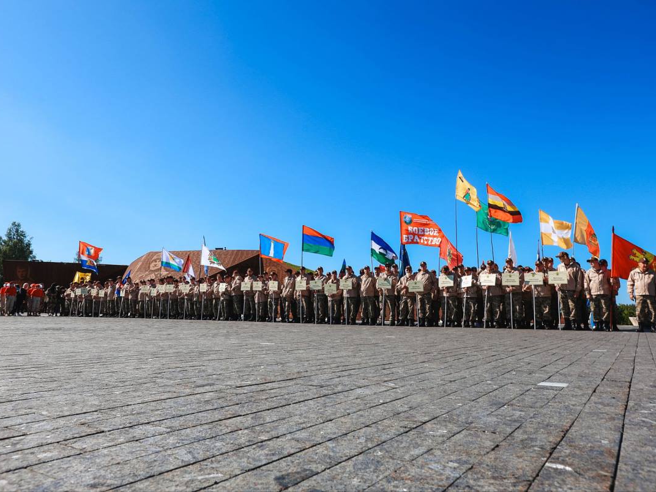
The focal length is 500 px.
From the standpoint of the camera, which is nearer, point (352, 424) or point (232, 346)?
point (352, 424)

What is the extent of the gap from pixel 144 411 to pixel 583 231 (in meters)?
17.9

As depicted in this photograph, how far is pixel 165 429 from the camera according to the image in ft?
8.56

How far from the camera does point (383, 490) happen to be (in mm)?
1815

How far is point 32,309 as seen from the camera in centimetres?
2760

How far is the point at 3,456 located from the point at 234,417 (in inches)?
45.2

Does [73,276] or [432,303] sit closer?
[432,303]

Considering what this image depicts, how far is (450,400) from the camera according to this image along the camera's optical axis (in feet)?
11.4

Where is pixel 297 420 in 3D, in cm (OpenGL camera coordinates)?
(-18, -100, -284)

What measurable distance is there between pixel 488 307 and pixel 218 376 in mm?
13105

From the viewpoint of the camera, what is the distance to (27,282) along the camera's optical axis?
39670 mm

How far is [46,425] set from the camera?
2.63 m

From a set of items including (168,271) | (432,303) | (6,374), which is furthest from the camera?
(168,271)

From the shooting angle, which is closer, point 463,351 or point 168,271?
point 463,351

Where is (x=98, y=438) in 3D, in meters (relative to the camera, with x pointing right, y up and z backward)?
(-1.12, -0.94, -2.41)

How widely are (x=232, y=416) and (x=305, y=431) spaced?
53 cm

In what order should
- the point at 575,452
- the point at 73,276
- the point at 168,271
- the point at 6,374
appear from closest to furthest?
1. the point at 575,452
2. the point at 6,374
3. the point at 168,271
4. the point at 73,276

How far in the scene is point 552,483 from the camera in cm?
190

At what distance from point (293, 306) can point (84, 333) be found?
427 inches

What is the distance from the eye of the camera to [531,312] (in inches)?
643

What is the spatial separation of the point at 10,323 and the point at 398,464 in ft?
54.8

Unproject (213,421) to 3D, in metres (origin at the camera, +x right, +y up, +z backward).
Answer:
(-0.65, -0.99, -2.79)

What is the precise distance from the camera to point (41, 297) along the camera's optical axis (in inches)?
1121
